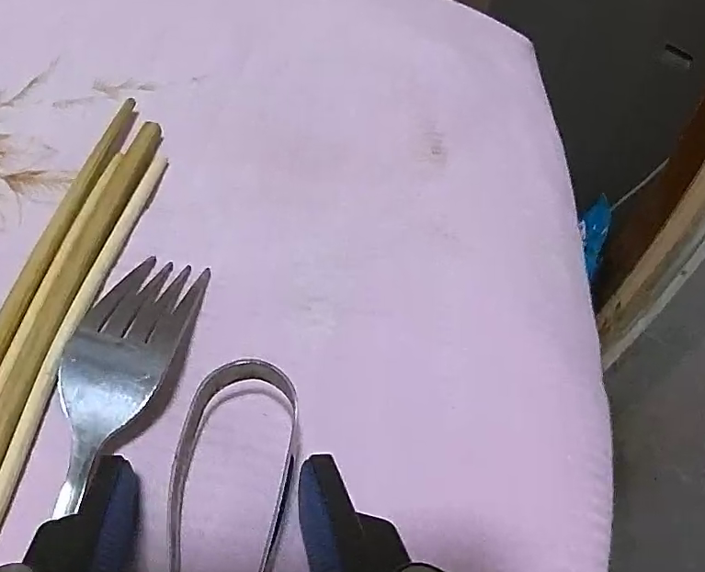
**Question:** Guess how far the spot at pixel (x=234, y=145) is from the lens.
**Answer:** About 7.9 inches

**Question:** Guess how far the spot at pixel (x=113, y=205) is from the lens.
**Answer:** About 6.6 inches

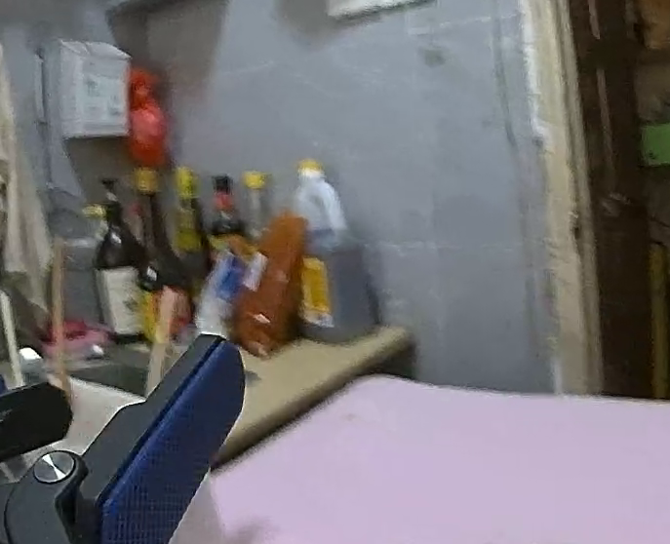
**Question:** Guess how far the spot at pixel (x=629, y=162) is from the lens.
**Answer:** About 54.2 inches

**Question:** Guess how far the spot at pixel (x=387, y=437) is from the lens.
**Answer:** About 20.5 inches

